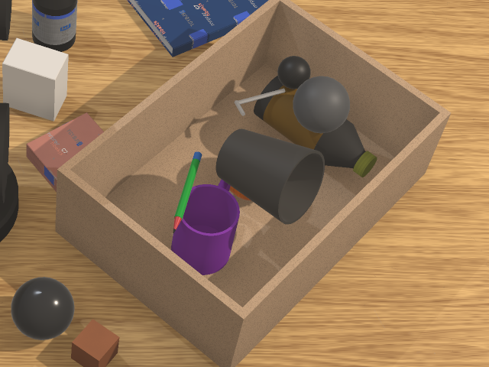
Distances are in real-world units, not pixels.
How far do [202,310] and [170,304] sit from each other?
0.174 feet

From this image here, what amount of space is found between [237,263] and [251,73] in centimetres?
28.4

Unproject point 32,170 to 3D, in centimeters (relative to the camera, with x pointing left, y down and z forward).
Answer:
(24.9, -1.6, 148.1)

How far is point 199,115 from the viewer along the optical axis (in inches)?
60.93

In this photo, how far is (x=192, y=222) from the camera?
1453 millimetres

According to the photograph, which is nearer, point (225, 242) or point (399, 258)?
point (225, 242)

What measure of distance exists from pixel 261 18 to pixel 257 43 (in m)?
0.049

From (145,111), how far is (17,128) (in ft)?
0.632

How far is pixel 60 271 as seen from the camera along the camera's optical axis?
4.618 ft

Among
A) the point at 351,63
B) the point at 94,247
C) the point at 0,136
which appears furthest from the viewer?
the point at 351,63

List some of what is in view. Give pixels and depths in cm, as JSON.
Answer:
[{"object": "hex key", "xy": [256, 98], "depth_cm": 150.8}, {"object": "pen", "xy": [186, 189], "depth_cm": 138.1}]

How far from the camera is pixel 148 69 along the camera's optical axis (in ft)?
5.233

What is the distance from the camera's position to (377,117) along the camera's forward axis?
60.67 inches

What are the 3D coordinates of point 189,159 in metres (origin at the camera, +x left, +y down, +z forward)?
(0.066, -0.029, 1.519)

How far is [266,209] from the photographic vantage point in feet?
4.473

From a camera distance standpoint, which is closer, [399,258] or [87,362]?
[87,362]

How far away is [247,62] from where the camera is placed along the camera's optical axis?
156.9 cm

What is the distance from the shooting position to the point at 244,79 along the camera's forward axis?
5.247 feet
